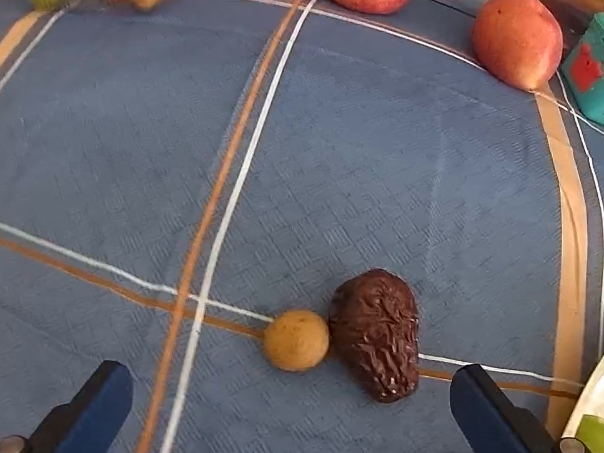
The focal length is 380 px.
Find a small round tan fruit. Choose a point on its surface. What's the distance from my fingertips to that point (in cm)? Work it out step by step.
Where the fingertips would meet: at (286, 350), depth: about 13.1 cm
Small round tan fruit: at (297, 340), depth: about 14.5 cm
Ahead = object depth - fingertip depth = 14.5 - 13.1 = 1.4 cm
Right of the fingertips: about 0.4 cm
Down from the fingertips: about 0.0 cm
Straight-line distance = sqrt(ahead^2 + right^2 + down^2) = sqrt(1.4^2 + 0.4^2 + 0.0^2) = 1.5 cm
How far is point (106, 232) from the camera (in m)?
0.172
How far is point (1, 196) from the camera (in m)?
0.172
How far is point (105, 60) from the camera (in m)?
0.212
